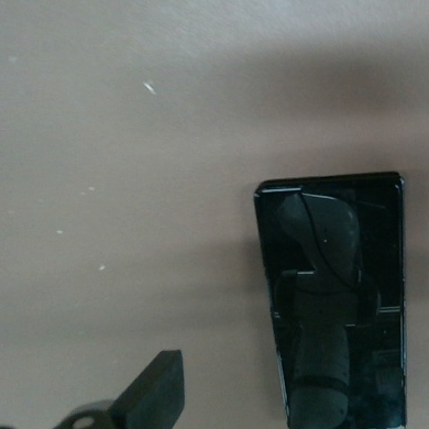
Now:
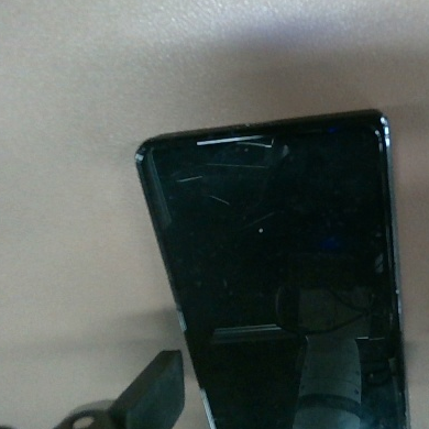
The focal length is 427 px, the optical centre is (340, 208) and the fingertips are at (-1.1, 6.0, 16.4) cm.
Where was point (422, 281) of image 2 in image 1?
[416, 268]
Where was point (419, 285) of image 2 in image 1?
[413, 268]
